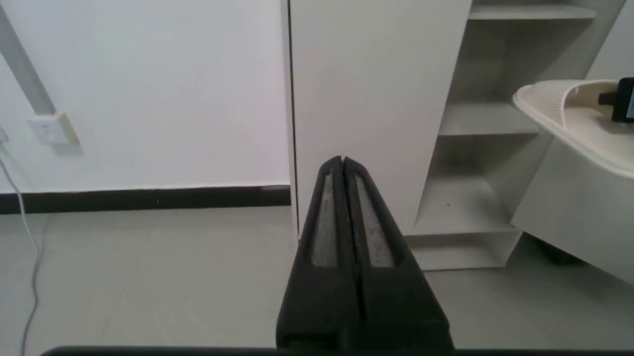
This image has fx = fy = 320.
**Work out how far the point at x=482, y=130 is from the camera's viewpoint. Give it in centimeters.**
53.5

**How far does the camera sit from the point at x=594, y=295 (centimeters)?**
65.6

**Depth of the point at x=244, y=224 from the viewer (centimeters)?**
75.7

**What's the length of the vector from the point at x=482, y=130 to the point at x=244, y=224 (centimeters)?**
53.3

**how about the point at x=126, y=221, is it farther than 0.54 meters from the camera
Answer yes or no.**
yes

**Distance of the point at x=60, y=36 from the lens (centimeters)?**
57.3

